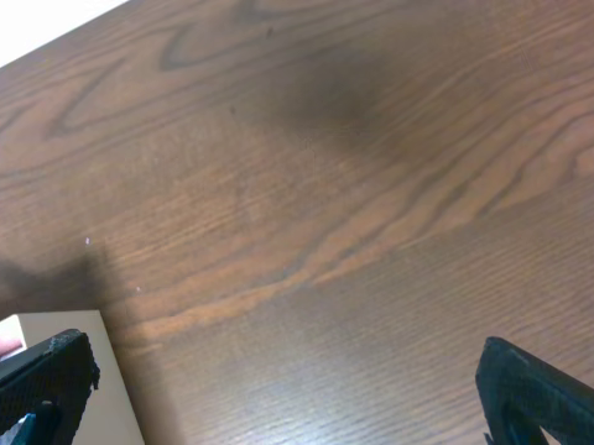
Operator: What depth does the camera see the point at x=42, y=194 at?
Robot: 38.8 cm
Operator: What depth does the camera see the point at x=220, y=250 at?
Robot: 34.9 cm
Operator: What depth does the camera see the point at x=460, y=244 at?
Robot: 32.0 cm
Operator: What depth does the camera see the point at x=405, y=174 at?
Robot: 33.6 cm
Operator: What depth does the camera see the point at x=577, y=89 at?
Robot: 32.7 cm
Operator: What depth does the camera see the point at x=443, y=423 at?
Robot: 29.9 cm
Operator: Estimate the camera's range to the point at x=259, y=209.
Robot: 35.0 cm
